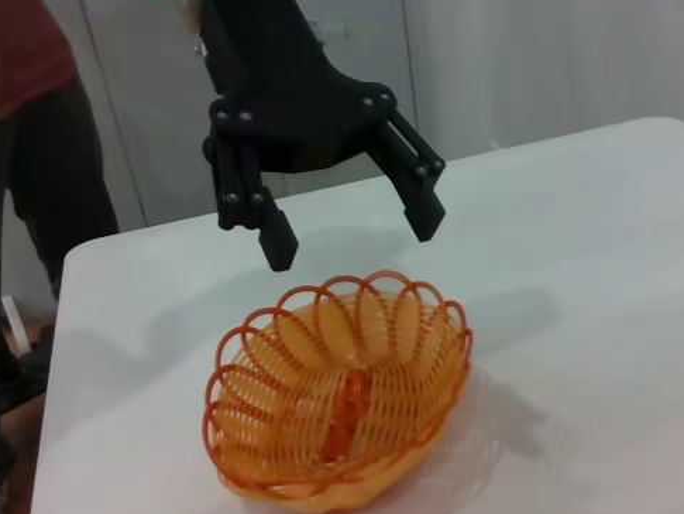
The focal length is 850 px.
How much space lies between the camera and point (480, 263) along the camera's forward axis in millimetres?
602

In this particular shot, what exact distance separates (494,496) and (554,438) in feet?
0.17

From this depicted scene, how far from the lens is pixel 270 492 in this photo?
1.221ft

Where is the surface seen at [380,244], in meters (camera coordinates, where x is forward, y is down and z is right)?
(0.645, -0.009, 0.029)

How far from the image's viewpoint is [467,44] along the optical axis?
59.94 inches

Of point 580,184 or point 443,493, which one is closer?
point 443,493

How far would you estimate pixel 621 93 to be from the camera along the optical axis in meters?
1.04

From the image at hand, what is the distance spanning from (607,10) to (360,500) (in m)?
0.82

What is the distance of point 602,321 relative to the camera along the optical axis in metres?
0.52

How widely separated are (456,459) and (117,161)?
1.68m

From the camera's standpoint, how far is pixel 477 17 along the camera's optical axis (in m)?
1.45

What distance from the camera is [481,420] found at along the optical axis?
0.45m

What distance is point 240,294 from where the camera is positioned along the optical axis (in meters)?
0.60

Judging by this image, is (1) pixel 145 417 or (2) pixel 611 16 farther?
(2) pixel 611 16

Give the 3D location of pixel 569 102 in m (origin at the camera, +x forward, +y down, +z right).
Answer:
(1.185, -0.215, 0.315)

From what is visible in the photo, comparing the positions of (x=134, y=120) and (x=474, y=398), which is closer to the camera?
(x=474, y=398)

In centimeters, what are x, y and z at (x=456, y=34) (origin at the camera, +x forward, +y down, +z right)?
(157.4, -40.9, 21.0)

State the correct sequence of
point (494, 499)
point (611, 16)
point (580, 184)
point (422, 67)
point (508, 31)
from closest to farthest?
point (494, 499)
point (580, 184)
point (611, 16)
point (508, 31)
point (422, 67)

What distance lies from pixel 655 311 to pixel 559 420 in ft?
0.40

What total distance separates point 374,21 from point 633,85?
3.090 ft

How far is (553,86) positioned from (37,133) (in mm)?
743

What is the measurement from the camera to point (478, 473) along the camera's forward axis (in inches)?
16.34

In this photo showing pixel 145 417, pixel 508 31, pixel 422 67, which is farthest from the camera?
pixel 422 67
